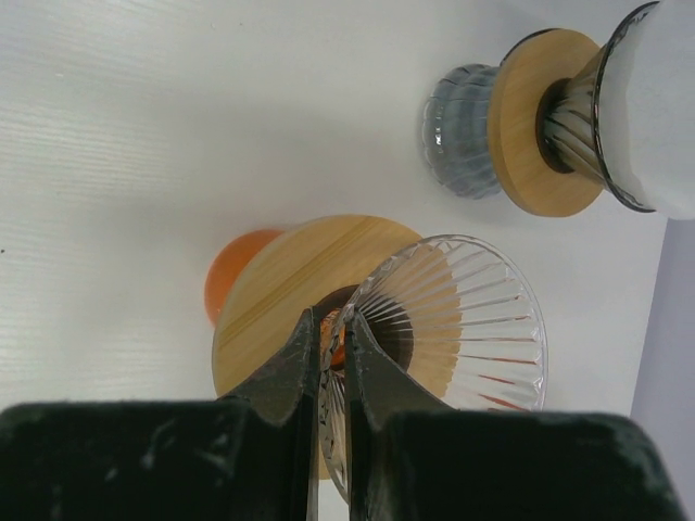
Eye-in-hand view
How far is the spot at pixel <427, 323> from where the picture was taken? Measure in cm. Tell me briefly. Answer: Seen from the camera, the spot at pixel <427, 323> lies at a depth of 19.6 cm.
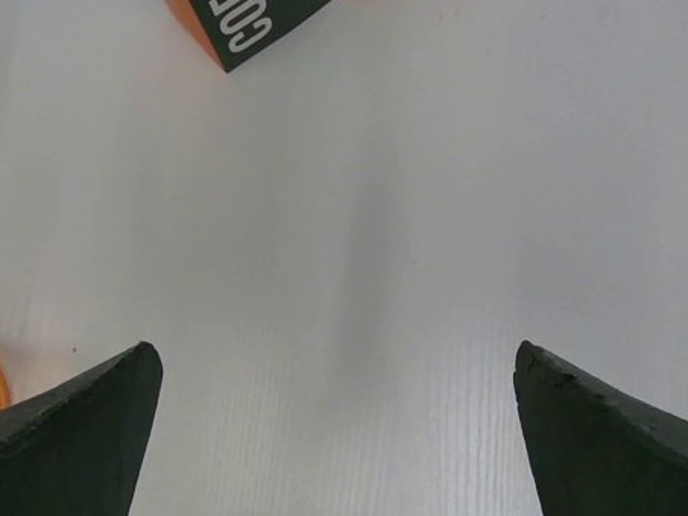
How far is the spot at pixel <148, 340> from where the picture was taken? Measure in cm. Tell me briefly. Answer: Seen from the camera, the spot at pixel <148, 340> lies at a depth of 33.2 cm.
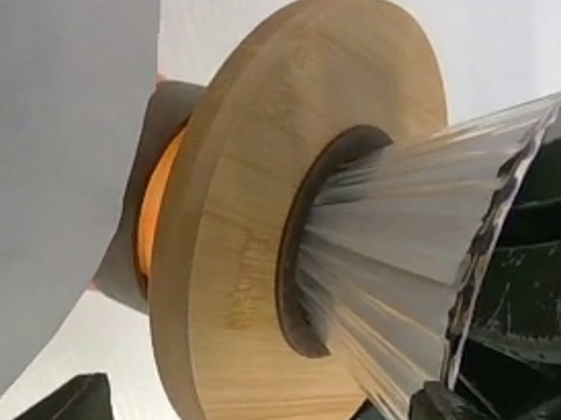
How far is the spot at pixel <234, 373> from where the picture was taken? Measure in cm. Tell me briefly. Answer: Seen from the camera, the spot at pixel <234, 373> lies at a depth of 18.2 cm.
